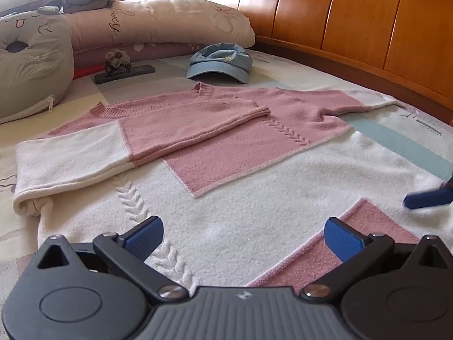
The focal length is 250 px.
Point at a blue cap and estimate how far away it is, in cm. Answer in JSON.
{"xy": [231, 59], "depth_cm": 58.6}
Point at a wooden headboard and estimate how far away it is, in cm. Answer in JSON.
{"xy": [406, 22], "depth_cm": 57.3}
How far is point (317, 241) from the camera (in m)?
0.19
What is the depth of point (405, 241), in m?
0.19
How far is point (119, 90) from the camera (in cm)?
45.2
